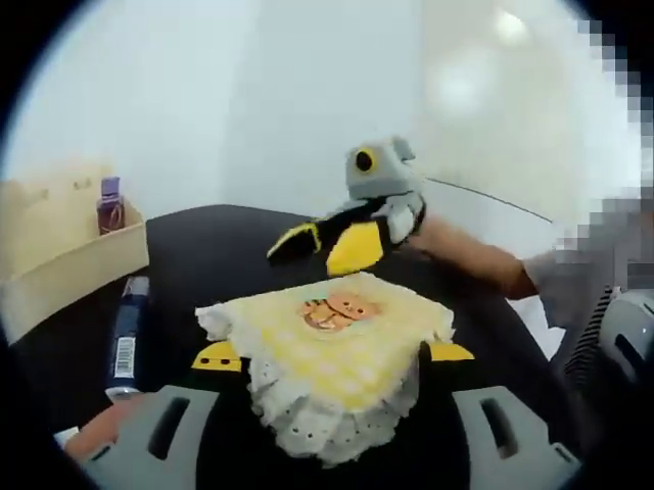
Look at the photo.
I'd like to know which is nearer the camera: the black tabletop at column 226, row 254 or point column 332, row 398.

Closer: point column 332, row 398

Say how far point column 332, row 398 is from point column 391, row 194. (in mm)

Looks like 196 mm.

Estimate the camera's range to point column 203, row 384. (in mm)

60 mm from the camera.

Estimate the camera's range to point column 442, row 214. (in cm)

46.1 cm.

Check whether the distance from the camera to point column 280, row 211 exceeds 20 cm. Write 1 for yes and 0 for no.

1

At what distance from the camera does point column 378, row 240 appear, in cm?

About 16.2 cm from the camera.

